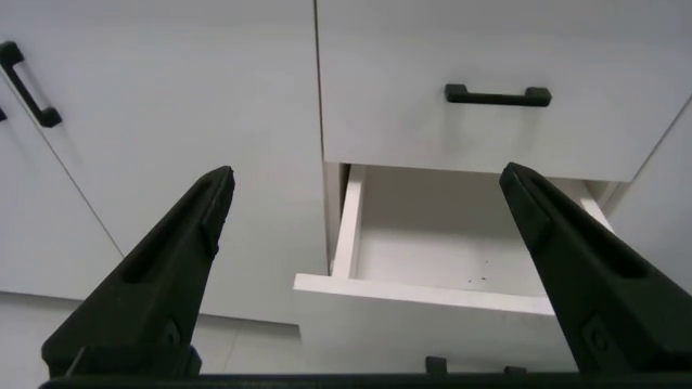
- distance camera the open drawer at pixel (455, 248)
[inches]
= 21.8
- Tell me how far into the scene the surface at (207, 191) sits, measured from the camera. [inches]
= 4.4
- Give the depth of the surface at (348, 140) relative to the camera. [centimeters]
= 41.5
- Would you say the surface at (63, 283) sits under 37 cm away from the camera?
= no
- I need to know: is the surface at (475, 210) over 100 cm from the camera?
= no
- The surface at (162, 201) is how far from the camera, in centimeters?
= 51.3
